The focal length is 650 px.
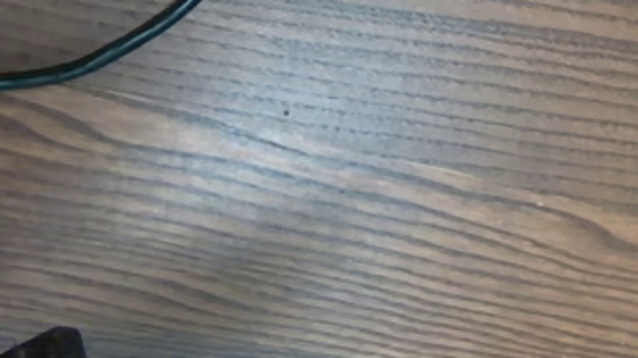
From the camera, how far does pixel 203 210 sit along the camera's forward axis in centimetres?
21.7

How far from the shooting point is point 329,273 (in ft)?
0.752

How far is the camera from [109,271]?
212 mm

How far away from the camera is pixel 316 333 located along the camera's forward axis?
229mm

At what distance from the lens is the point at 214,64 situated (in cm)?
21.5

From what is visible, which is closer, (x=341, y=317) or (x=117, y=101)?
(x=117, y=101)

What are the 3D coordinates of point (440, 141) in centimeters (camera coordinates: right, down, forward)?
(4.6, -1.4, 23.7)

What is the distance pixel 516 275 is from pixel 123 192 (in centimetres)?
14.6

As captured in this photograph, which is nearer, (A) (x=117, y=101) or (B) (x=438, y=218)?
(A) (x=117, y=101)

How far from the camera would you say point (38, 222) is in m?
0.206

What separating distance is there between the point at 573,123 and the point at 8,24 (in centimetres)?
20.2

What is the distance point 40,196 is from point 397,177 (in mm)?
114

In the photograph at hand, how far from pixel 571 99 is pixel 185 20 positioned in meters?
0.151

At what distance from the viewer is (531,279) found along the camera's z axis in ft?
0.818

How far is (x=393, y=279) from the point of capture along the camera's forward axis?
235 millimetres

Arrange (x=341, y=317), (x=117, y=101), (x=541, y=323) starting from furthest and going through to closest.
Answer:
(x=541, y=323), (x=341, y=317), (x=117, y=101)

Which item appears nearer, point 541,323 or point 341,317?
point 341,317

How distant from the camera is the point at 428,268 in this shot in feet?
0.782

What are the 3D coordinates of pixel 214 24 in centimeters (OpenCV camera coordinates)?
(-3.3, -5.1, 21.4)

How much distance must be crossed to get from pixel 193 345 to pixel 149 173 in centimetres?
5.8

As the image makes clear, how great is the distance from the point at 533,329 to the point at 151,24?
180 mm

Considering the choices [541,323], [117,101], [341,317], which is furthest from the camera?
[541,323]

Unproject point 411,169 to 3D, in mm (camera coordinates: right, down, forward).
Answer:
(34, -4, 234)
